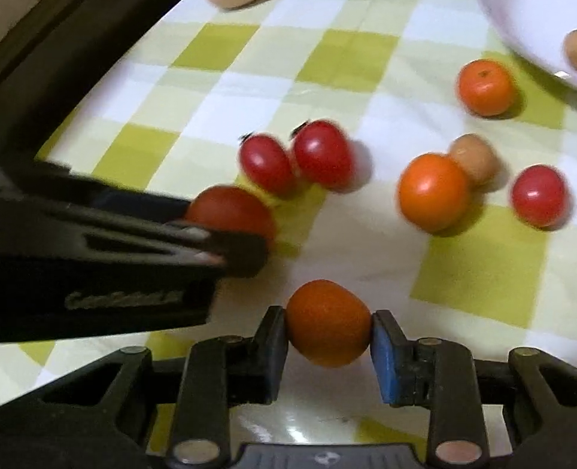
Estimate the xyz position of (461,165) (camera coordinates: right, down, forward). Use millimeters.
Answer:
(80, -32, 195)

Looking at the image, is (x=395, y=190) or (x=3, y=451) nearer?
(x=3, y=451)

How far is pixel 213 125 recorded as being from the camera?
280mm

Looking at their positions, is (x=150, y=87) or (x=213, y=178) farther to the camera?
(x=150, y=87)

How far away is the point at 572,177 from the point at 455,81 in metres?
0.09

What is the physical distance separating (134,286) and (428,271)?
13.8 cm

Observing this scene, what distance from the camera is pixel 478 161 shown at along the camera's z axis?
19.2 centimetres

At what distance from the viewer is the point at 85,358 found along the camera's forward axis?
0.22m

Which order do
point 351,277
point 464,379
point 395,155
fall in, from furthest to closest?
1. point 395,155
2. point 351,277
3. point 464,379

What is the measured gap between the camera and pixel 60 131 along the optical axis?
1.068 ft

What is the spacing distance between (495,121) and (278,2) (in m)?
0.21

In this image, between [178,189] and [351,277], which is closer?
[351,277]

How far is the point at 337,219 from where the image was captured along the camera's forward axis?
22.3cm

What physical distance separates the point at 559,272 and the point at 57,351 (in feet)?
0.87

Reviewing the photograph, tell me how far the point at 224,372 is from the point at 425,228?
0.452ft

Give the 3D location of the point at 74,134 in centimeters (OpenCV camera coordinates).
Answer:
(-17.0, -7.6, 31.8)

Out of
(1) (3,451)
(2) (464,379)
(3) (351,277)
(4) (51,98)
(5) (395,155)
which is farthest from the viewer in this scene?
(4) (51,98)

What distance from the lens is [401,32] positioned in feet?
0.90

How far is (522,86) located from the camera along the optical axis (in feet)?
0.74

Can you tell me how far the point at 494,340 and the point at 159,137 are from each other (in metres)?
0.24

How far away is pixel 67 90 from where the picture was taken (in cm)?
34.3

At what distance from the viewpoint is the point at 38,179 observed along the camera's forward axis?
0.15 metres

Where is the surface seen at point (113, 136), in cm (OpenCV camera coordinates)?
(-12.9, -7.0, 30.4)
